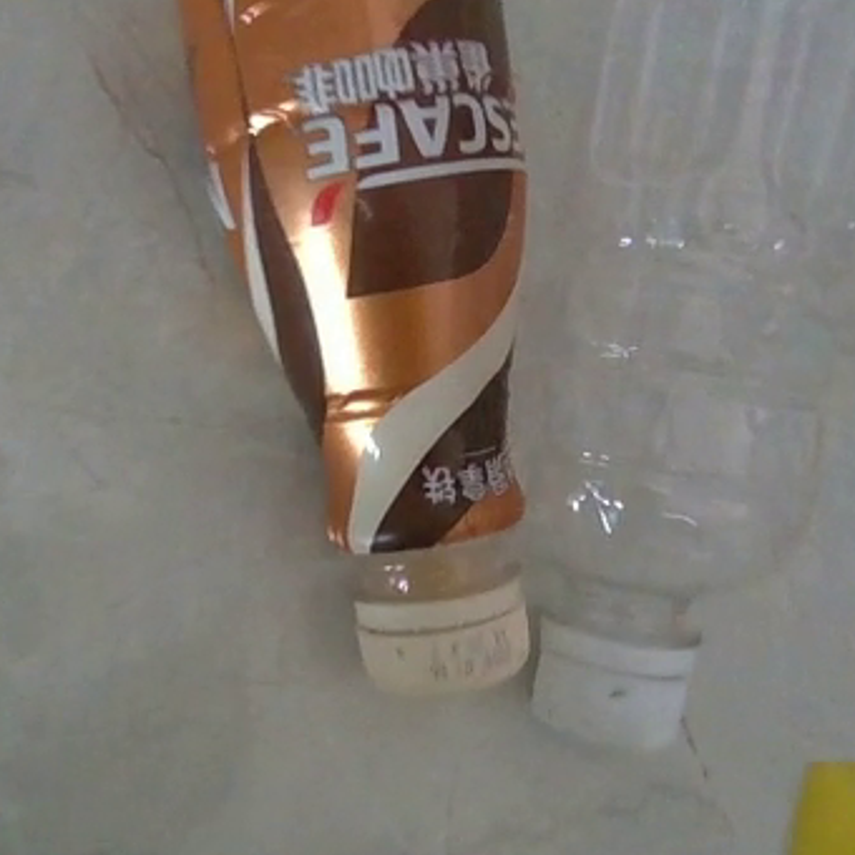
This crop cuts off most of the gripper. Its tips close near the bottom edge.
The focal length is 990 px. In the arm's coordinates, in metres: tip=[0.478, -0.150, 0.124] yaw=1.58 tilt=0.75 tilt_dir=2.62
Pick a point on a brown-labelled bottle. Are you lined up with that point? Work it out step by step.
Brown-labelled bottle: pixel (386, 242)
Where the gripper would land if lowered straight down: (144, 720)
Error right in the picture ≈ 0.026 m
Error up in the picture ≈ 0.078 m
Picture right, in the arm's axes = (cos(yaw), sin(yaw)) = (cos(1.58), sin(1.58)) = (-0.009, 1.000)
Picture up, in the arm's axes = (-sin(yaw), cos(yaw)) = (-1.000, -0.009)
Move = error right × picture right + error up × picture up = 0.026 × (-0.009, 1.000) + 0.078 × (-1.000, -0.009) = (-0.078, 0.025) m
Target = tip + move = (0.478, -0.150) + (-0.078, 0.025) = (0.400, -0.125) m
Distance to move = √((-0.078)² + 0.025²) = 0.082 m
Lined up (within 0.02 m)? 0.082 ≥ 0.02, so no
